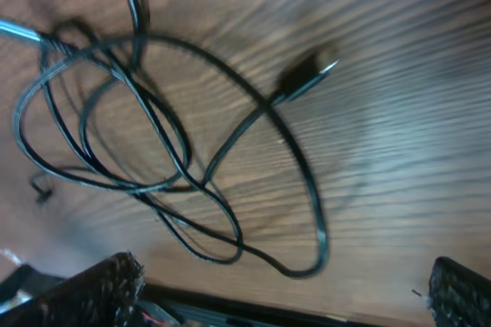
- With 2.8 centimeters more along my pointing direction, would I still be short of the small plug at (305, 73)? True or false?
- True
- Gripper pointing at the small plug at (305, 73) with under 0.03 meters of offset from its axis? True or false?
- False
